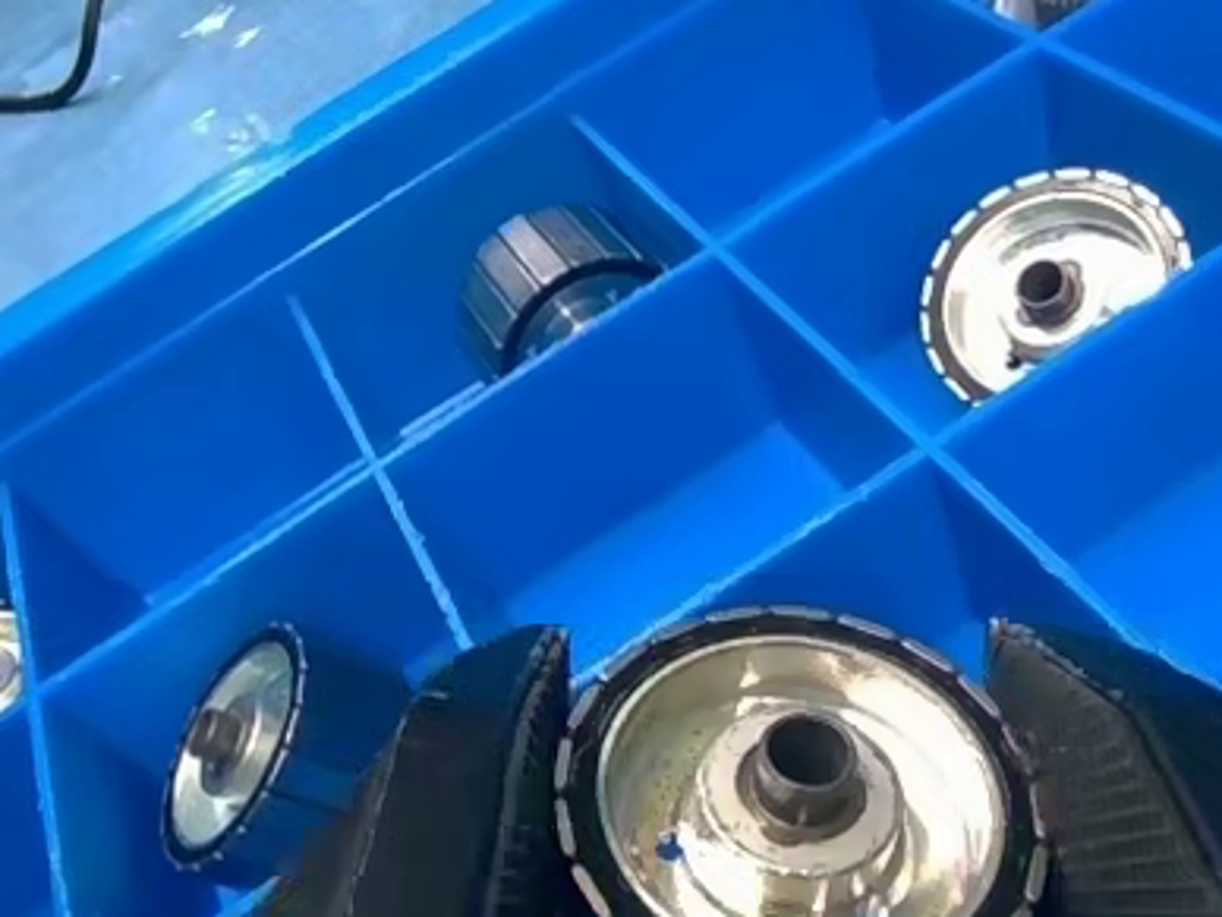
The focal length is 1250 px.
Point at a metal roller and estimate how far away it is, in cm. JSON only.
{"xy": [798, 830], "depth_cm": 8.3}
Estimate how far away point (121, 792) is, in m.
0.17
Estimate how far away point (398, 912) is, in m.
0.07
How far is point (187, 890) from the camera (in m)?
0.17
